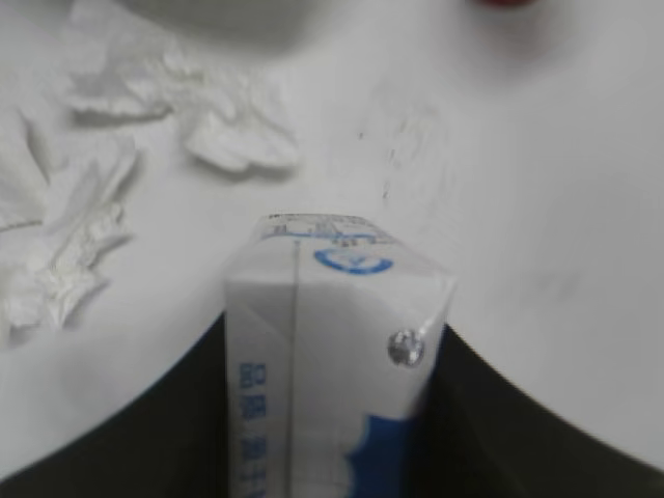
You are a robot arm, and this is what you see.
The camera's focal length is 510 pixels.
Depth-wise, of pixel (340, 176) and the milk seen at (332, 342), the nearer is the milk seen at (332, 342).
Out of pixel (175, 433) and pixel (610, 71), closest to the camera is pixel (175, 433).
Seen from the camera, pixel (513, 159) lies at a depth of 0.26 m.
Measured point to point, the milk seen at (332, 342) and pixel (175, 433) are 0.03 m apart.
